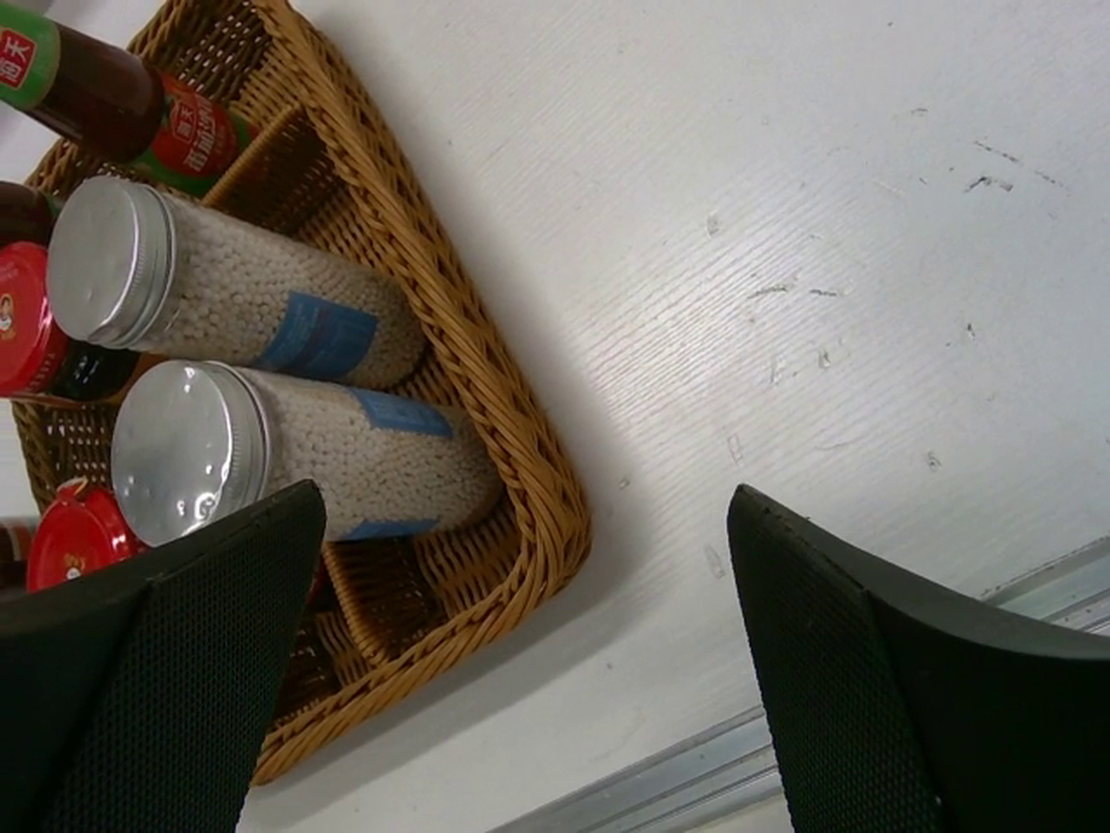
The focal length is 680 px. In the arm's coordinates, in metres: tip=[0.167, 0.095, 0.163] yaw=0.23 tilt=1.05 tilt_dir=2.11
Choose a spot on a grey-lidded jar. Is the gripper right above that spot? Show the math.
Grey-lidded jar: at (156, 273)
Where the gripper would land: (708, 495)
Offset right in the picture ≈ -0.142 m
Offset up in the picture ≈ 0.071 m
Picture right, in the arm's axes = (cos(yaw), sin(yaw)) = (cos(0.23), sin(0.23)) = (0.974, 0.228)
Picture up, in the arm's axes = (-sin(yaw), cos(yaw)) = (-0.228, 0.974)
Move = offset right · picture right + offset up · picture up = -0.142 · (0.974, 0.228) + 0.071 · (-0.228, 0.974) = (-0.154, 0.037) m
New position = tip + move = (0.167, 0.095) + (-0.154, 0.037) = (0.013, 0.132) m
Length of the move = √((-0.154)² + 0.037²) = 0.158 m
Lined up (within 0.02 m)? 0.158 ≥ 0.02, so no
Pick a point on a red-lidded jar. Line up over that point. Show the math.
Red-lidded jar: at (82, 537)
Where the gripper would land: (708, 495)
Offset right in the picture ≈ -0.188 m
Offset up in the picture ≈ -0.018 m
Picture right, in the arm's axes = (cos(yaw), sin(yaw)) = (cos(0.23), sin(0.23)) = (0.974, 0.228)
Picture up, in the arm's axes = (-sin(yaw), cos(yaw)) = (-0.228, 0.974)
Move = offset right · picture right + offset up · picture up = -0.188 · (0.974, 0.228) + (-0.018) · (-0.228, 0.974) = (-0.179, -0.060) m
New position = tip + move = (0.167, 0.095) + (-0.179, -0.060) = (-0.012, 0.035) m
Length of the move = √((-0.179)² + (-0.060)²) = 0.189 m
Already lined up (within 0.02 m)? 0.189 ≥ 0.02, so no
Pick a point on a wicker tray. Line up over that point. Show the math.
Wicker tray: at (340, 663)
Where the gripper would land: (708, 495)
Offset right in the picture ≈ -0.197 m
Offset up in the picture ≈ -0.094 m
Picture right, in the arm's axes = (cos(yaw), sin(yaw)) = (cos(0.23), sin(0.23)) = (0.974, 0.228)
Picture up, in the arm's axes = (-sin(yaw), cos(yaw)) = (-0.228, 0.974)
Move = offset right · picture right + offset up · picture up = -0.197 · (0.974, 0.228) + (-0.094) · (-0.228, 0.974) = (-0.170, -0.136) m
New position = tip + move = (0.167, 0.095) + (-0.170, -0.136) = (-0.003, -0.041) m
Length of the move = √((-0.170)² + (-0.136)²) = 0.218 m
Already lined up (within 0.02 m)? 0.218 ≥ 0.02, so no
